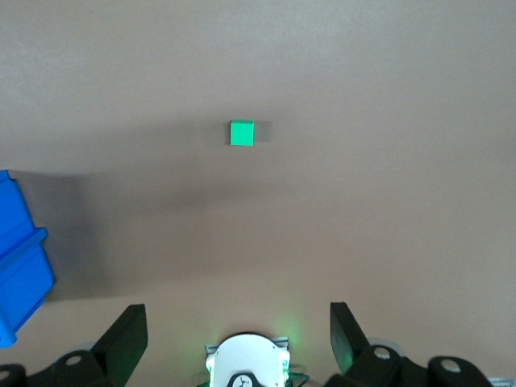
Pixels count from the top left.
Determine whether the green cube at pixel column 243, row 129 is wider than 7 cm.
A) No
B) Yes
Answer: A
